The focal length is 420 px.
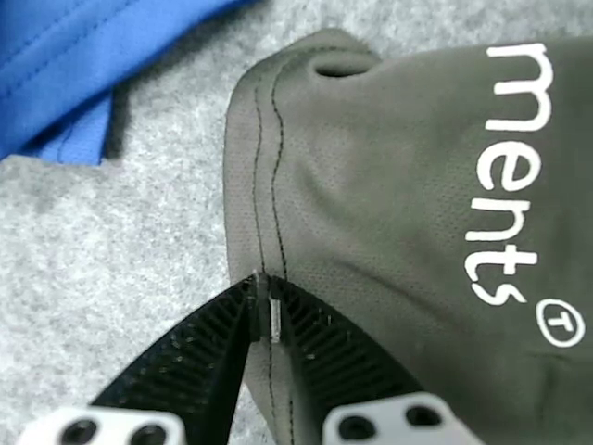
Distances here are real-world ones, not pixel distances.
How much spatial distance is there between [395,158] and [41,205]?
0.116 metres

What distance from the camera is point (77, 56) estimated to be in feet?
0.411

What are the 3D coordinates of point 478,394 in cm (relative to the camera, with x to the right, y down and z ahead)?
(6.5, 5.9, 14.1)

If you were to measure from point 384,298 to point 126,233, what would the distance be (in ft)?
0.283

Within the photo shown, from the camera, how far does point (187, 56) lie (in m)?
0.130

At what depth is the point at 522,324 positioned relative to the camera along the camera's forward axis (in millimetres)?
143

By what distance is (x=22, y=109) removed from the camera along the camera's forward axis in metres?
0.128

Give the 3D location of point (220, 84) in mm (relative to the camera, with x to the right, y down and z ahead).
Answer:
(-20, -41, 131)

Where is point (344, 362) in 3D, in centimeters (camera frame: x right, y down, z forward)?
(1.3, 3.1, 9.1)

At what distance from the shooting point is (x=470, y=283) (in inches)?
5.60

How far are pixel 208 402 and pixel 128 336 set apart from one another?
0.227ft

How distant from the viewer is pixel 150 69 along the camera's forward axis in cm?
13.0

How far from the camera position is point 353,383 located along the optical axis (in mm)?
85

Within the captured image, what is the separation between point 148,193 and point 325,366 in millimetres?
78

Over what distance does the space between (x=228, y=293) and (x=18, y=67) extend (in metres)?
0.092

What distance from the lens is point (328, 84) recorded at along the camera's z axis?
0.133m

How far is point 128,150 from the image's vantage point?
13.2 centimetres

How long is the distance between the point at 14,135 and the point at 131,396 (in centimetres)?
9.2
